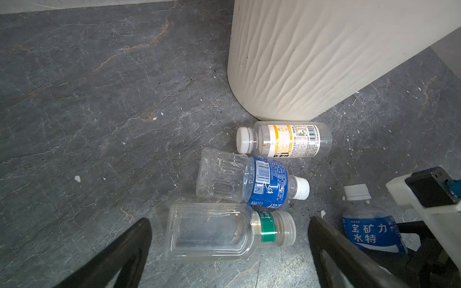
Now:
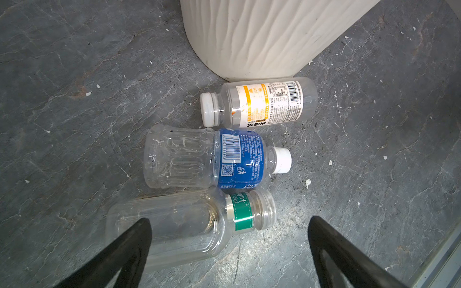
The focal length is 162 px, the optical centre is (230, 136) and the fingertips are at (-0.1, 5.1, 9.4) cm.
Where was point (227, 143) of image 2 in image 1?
[260, 167]
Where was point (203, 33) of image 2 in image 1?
[246, 85]
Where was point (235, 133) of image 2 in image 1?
[265, 161]
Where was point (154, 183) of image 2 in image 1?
[202, 191]
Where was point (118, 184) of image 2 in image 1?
[168, 191]
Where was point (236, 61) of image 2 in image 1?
[268, 106]
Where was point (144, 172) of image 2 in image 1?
[197, 182]
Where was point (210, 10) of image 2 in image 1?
[256, 73]
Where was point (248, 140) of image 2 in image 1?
[276, 167]
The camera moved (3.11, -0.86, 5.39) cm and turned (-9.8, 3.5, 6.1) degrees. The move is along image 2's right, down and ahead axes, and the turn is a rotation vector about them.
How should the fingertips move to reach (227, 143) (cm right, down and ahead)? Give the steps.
In image 1: (260, 167)
Lens distortion: small
Corrected for the turn = (260, 167) rotated by (9.8, -3.5, -6.1) degrees = (251, 136)
Disparity in x = 251 - 227 = 24 px
Pixels from centre = 251 - 230 = 21 px
Depth = (focal length * move right - pixels from centre * move ahead) / disparity = (162 * 3.11 - 21 * 5.39) / 24 = (503.82 - 113.19) / 24 = 390.63 / 24 = 16.3 cm
Right of the camera = (x - centre x) * depth / focal length = (227 - 230) * 16.3 / 162 = -0.3 cm
Down from the camera = (y - centre y) * depth / focal length = (143 - 136) * 16.3 / 162 = 0.7 cm
From the fingertips = (right, down, depth) - fingertips = (-0.3, 0.7, 16.3) - (-0.1, 5.1, 9.4) = (-0.2, -4.4, 6.9) cm
Is that point where the fingertips would close? no
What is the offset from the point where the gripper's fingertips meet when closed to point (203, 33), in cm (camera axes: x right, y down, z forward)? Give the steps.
In image 1: (246, 85)
Lens distortion: small
Corrected for the turn = (246, 85) rotated by (9.8, -3.5, -6.1) degrees = (229, 52)
Disparity in x = 229 - 203 = 26 px
Pixels from centre = 229 - 230 = -1 px
Depth = (focal length * move right - pixels from centre * move ahead) / disparity = (162 * 3.11 - (-1) * 5.39) / 26 = (503.82 - (-5.39)) / 26 = 509.21 / 26 = 19.6 cm
Right of the camera: about -3.3 cm
Down from the camera: about -11.6 cm
From the fingertips = (right, down, depth) - fingertips = (-3.3, -11.6, 19.6) - (-0.1, 5.1, 9.4) = (-3.2, -16.7, 10.2) cm
Is that point where the fingertips would close? no
